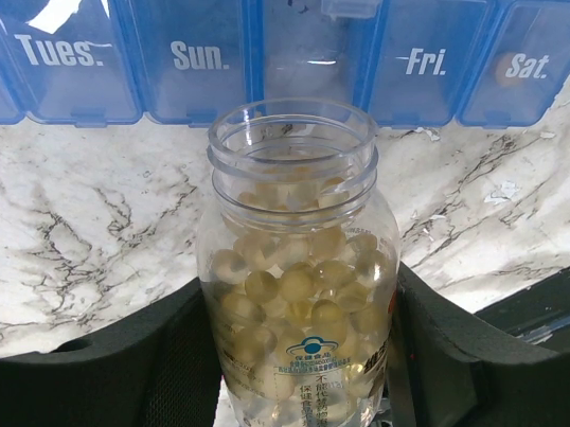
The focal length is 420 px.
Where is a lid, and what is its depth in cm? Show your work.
Position in the image: (181, 3)
Endpoints: (127, 43), (248, 37)
Apparent span = √((248 − 127)² + (43 − 37)²) = 121 px
Physical span ≈ 2.7 cm
Depth = focal length × physical span ÷ apparent span = 420 × 2.7 ÷ 121 = 9.4 cm
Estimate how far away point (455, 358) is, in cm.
6.5
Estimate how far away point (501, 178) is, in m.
0.173
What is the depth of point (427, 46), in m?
0.101
